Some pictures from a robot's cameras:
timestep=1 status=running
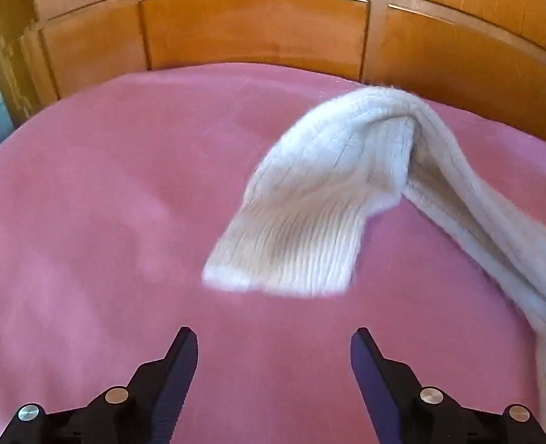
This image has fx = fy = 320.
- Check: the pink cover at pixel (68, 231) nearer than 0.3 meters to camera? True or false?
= true
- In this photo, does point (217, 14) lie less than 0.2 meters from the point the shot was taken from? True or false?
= false
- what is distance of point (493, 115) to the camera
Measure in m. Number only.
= 0.355
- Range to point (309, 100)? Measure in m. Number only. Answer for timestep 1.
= 0.332
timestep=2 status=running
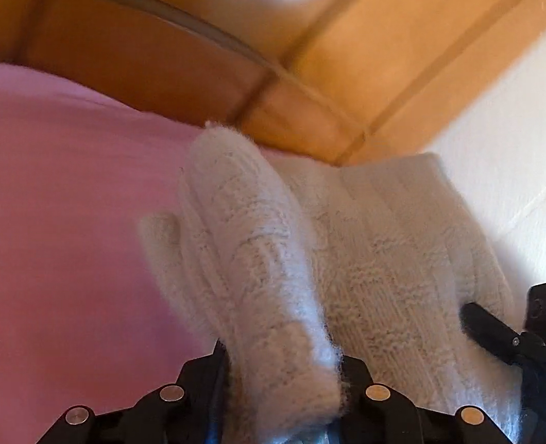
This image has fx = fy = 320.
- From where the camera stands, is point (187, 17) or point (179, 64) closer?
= point (187, 17)
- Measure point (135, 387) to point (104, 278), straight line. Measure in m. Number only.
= 0.083
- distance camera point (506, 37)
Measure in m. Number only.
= 0.689
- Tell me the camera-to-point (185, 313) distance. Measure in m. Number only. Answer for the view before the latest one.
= 0.162
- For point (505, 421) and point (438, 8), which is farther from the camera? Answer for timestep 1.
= point (438, 8)
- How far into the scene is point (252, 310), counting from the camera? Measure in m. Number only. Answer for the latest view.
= 0.099
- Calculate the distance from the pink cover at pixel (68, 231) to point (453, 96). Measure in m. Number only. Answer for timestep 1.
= 0.468
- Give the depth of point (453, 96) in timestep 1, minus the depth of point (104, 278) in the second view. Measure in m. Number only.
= 0.158
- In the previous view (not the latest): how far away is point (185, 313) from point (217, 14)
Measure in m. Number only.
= 0.452
